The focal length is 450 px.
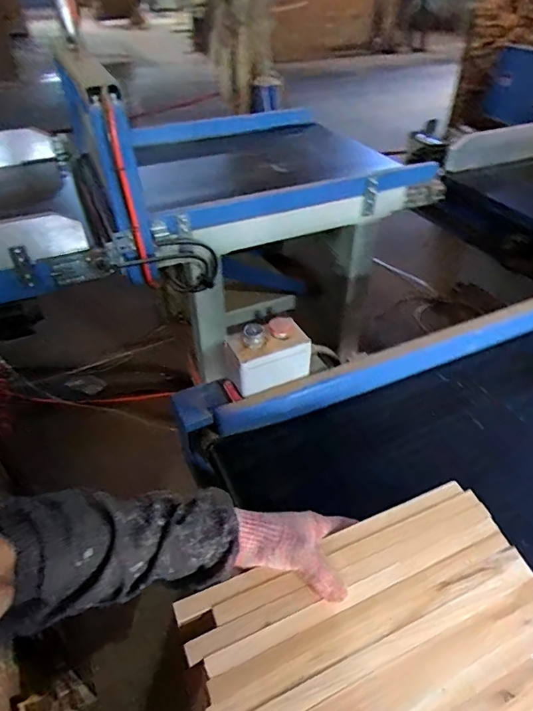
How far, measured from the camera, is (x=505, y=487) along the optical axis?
0.680 metres

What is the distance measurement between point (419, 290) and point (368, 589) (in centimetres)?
210.6

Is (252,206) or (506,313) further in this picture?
(252,206)

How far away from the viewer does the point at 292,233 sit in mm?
1463

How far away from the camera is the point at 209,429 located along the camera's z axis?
735 mm

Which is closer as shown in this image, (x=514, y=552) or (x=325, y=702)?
(x=325, y=702)

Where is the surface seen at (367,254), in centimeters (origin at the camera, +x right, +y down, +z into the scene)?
(39.7, -39.7, 176.6)

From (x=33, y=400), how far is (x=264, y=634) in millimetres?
1775

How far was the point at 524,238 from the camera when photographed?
6.182 ft

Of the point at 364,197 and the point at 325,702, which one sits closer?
the point at 325,702

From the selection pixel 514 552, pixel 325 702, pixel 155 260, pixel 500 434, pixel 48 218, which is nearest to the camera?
pixel 325 702

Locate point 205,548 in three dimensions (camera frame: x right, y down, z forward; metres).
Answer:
(-0.062, 0.194, 0.451)

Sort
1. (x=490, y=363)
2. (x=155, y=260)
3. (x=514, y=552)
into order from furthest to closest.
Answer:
(x=155, y=260) > (x=490, y=363) > (x=514, y=552)

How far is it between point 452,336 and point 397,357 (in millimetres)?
124

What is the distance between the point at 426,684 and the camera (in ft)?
1.431

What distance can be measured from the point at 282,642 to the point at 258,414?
13.86 inches

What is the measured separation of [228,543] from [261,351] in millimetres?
321

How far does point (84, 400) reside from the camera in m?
1.963

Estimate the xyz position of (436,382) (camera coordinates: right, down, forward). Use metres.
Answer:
(0.317, 0.050, 0.836)

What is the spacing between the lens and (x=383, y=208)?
1.547 m

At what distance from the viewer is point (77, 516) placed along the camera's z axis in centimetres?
41.6

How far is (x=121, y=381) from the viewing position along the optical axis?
2.030 metres

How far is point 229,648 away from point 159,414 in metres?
1.596
